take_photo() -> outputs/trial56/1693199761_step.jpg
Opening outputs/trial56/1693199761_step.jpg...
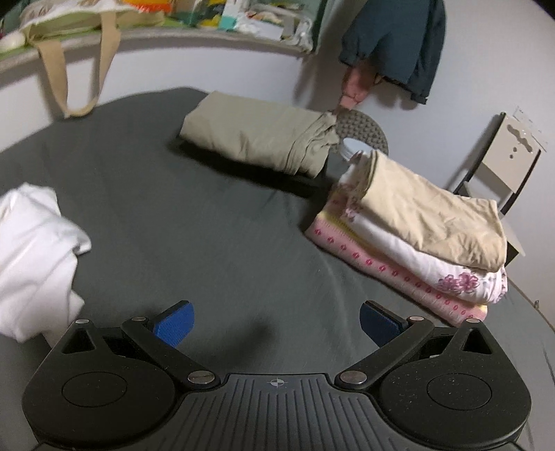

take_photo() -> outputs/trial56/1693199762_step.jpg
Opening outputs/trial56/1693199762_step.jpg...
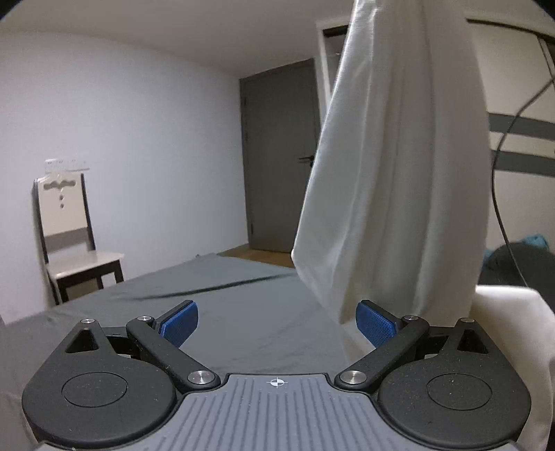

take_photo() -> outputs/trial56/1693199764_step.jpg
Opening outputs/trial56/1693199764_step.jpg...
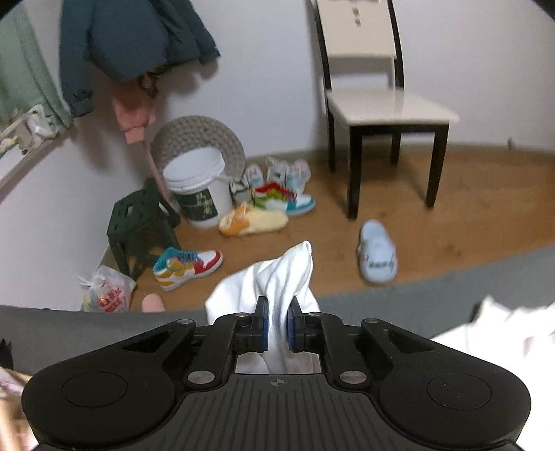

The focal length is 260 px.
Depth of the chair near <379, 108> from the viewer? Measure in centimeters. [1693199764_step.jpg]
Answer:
About 72.8 cm
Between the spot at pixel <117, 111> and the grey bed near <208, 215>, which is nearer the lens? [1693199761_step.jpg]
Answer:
The grey bed near <208, 215>
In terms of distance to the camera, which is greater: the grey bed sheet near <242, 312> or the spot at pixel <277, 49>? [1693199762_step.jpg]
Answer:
The spot at pixel <277, 49>
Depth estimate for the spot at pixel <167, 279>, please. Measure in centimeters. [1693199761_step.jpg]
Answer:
About 19.7 cm
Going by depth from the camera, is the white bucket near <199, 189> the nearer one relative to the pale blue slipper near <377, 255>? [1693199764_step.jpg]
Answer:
Nope
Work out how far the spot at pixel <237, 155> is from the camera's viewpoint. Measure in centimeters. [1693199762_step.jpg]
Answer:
About 244.5 cm
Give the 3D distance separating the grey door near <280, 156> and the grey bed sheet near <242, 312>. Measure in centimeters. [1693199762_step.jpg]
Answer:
About 209.1 cm
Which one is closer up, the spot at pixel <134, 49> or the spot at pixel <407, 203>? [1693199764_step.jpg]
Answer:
The spot at pixel <134, 49>
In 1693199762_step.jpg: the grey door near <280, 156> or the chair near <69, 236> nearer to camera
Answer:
The chair
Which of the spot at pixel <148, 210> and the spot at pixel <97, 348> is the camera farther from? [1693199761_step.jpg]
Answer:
The spot at pixel <148, 210>
